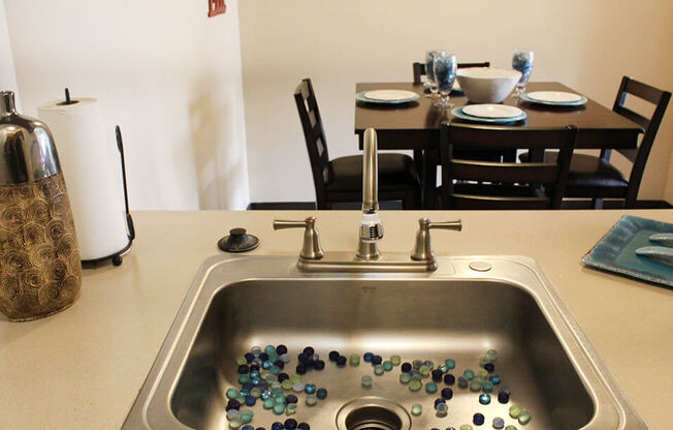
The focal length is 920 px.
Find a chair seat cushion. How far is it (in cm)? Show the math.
Location: (588, 174)
Edge pixels: (519, 156), (628, 184)
Span in the image = √((628 − 519)² + (184 − 156)²) = 113 px
True span ≈ 40.7 cm
Distance from the camera = focal length × true span / span in the image = 920 × 40.7 / 113 = 331.4 cm
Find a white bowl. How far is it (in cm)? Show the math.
Location: (487, 84)
Edge pixels: (460, 84), (518, 81)
Span in the image = √((518 − 460)² + (84 − 81)²) = 58 px
True span ≈ 20.3 cm
Distance from the camera = focal length × true span / span in the image = 920 × 20.3 / 58 = 322.0 cm
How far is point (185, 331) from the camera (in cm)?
184.9
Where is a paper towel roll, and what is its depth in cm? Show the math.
Location: (89, 175)
Edge pixels: (74, 100), (109, 253)
Span in the image = √((109 − 74)² + (253 − 100)²) = 157 px
True span ≈ 33.0 cm
Distance from the camera = focal length × true span / span in the image = 920 × 33.0 / 157 = 193.4 cm
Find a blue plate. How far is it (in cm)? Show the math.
Location: (486, 120)
Edge pixels: (451, 113), (523, 119)
Span in the image = √((523 − 451)² + (119 − 113)²) = 72 px
True span ≈ 24.4 cm
Distance from the camera = focal length × true span / span in the image = 920 × 24.4 / 72 = 311.8 cm
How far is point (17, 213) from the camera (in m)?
1.791
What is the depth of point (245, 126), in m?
4.281
